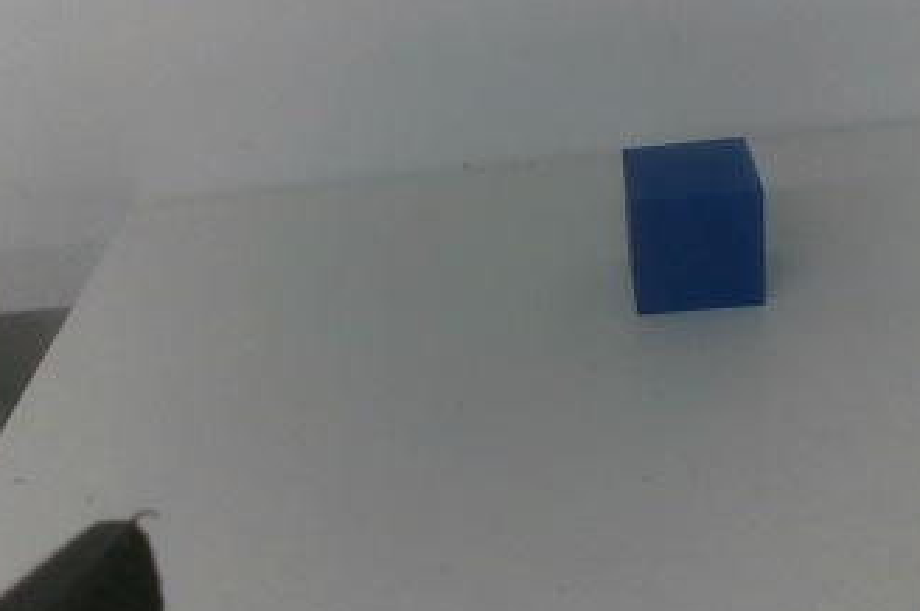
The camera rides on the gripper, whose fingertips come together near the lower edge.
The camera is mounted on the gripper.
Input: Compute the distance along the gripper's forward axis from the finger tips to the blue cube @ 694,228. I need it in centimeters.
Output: 36.3
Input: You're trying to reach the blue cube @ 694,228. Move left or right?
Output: right
